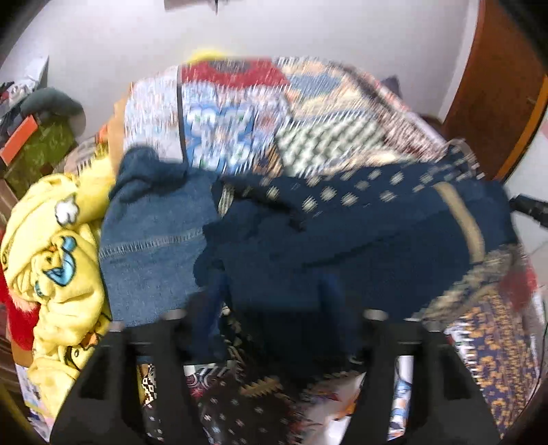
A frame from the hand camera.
Can you tell how far the spot at 235,341 is from the camera? Roughly is fine.
The z-distance from the camera to the spot at 235,341 is 151 millimeters.

How far does the spot at 137,132 lie from the point of view of this shot? Roughly is fine.
The spot at 137,132 appears at a camera distance of 255 millimeters.

What is the distance between the camera and the spot at 256,53? Roughly is fine.
The spot at 256,53 appears at a camera distance of 864 millimeters.

How do the spot at 178,151 and the spot at 120,302 compare, which is closer to the camera?
Of the spot at 178,151 and the spot at 120,302, the lower depth value goes to the spot at 120,302.

what depth is the spot at 152,279 at
Roughly is fine.
The camera sees the spot at 152,279 at a depth of 197 millimeters.

How long would a straight line from the spot at 235,341 to the spot at 178,151 be? Roughly is fine.
The 3D distance between the spot at 235,341 and the spot at 178,151 comes to 282 millimeters.

What's the straight distance from the spot at 120,302 over to the spot at 137,132? Roughly is fine.
Going straight from the spot at 120,302 to the spot at 137,132 covers 247 millimeters.

